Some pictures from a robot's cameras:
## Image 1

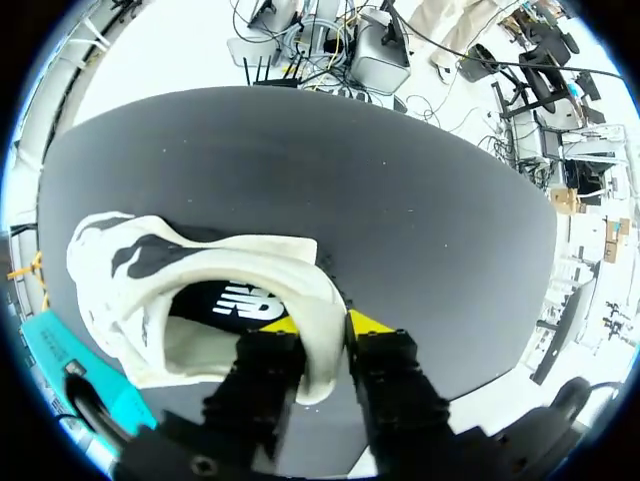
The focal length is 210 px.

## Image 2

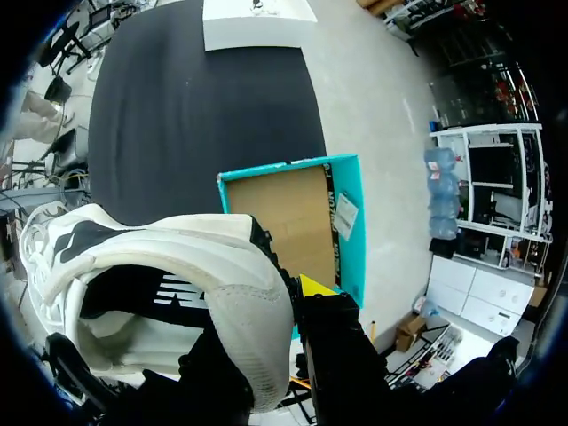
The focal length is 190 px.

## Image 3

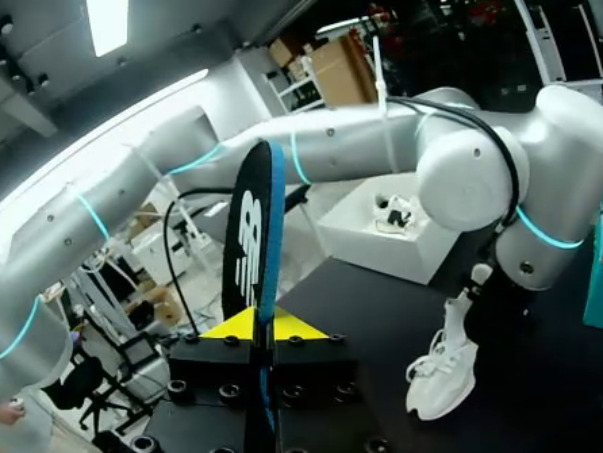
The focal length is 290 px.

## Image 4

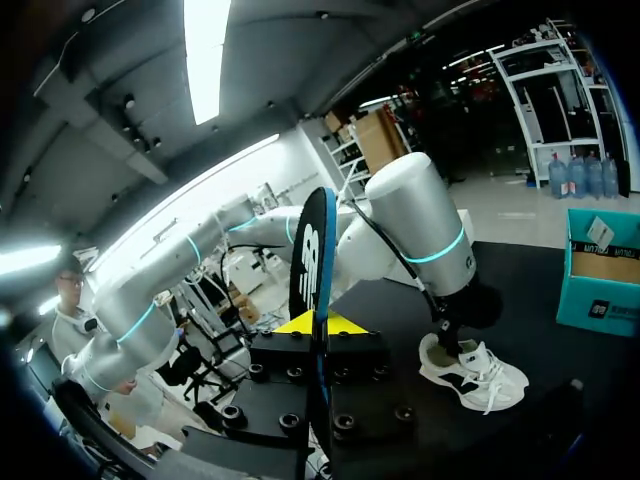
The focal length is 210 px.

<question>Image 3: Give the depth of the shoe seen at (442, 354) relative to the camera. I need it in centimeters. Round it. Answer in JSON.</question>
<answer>{"answer_cm": 39}</answer>
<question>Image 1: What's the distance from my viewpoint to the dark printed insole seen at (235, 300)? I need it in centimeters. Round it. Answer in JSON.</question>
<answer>{"answer_cm": 13}</answer>
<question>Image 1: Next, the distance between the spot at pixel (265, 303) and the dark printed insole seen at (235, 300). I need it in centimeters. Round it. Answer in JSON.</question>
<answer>{"answer_cm": 2}</answer>
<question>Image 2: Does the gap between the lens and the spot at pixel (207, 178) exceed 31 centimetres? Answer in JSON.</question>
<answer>{"answer": true}</answer>
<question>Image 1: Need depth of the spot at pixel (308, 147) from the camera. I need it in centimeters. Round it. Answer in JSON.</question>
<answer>{"answer_cm": 17}</answer>
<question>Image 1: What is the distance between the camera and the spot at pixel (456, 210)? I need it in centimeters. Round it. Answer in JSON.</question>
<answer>{"answer_cm": 20}</answer>
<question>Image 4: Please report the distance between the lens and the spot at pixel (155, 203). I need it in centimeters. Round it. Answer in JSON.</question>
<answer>{"answer_cm": 365}</answer>
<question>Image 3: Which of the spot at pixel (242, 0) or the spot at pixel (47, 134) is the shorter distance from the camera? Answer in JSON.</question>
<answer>{"answer": "spot at pixel (47, 134)"}</answer>
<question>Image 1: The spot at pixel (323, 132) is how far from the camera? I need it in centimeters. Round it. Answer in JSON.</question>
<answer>{"answer_cm": 17}</answer>
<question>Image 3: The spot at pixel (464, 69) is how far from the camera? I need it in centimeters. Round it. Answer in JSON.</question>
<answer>{"answer_cm": 309}</answer>
